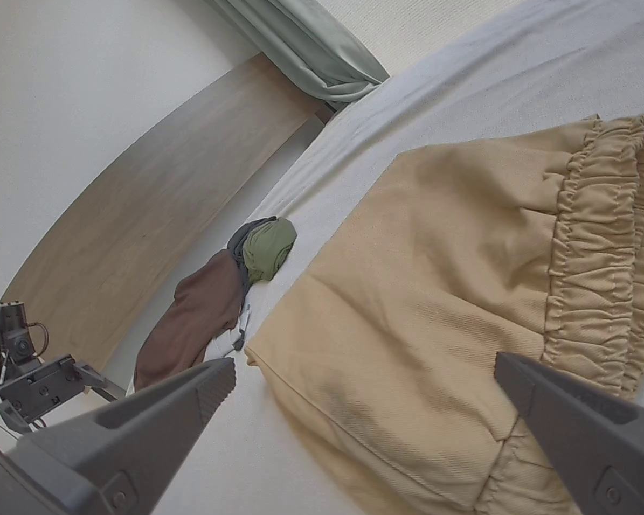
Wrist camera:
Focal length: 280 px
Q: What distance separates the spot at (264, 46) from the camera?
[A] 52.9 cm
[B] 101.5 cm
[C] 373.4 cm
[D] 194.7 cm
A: [B] 101.5 cm
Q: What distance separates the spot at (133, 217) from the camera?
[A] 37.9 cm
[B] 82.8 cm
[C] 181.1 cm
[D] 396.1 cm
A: [B] 82.8 cm
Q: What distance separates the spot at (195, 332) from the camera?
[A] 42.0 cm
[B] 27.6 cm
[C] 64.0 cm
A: [A] 42.0 cm
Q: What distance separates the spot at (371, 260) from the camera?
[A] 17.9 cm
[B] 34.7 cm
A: [A] 17.9 cm
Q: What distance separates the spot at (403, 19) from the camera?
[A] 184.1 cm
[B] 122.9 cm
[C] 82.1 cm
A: [C] 82.1 cm
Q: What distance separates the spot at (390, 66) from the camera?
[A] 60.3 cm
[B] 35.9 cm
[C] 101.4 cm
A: [C] 101.4 cm
